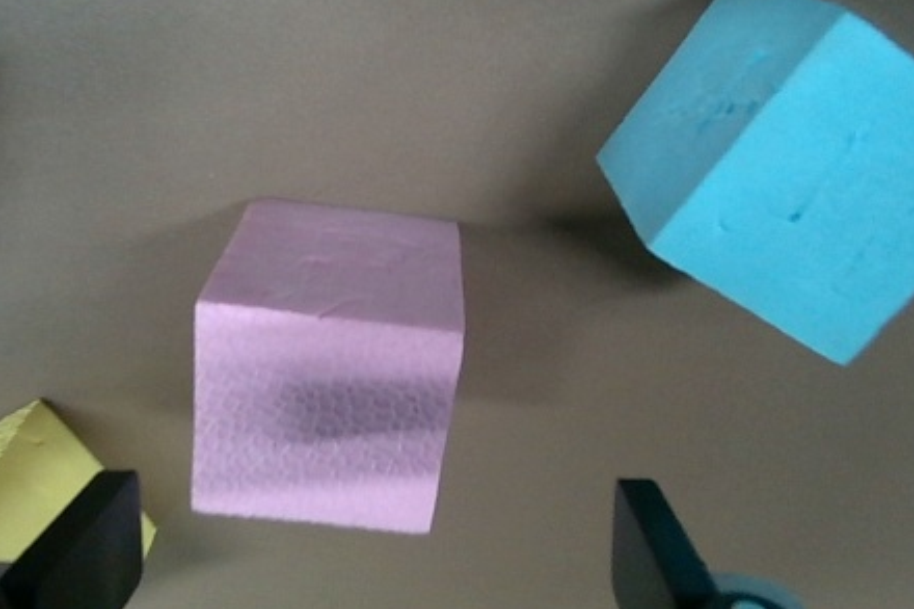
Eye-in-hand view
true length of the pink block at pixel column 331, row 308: 8.3 cm
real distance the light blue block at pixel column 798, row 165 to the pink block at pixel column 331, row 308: 10.4 cm
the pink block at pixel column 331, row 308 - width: 5.8 cm
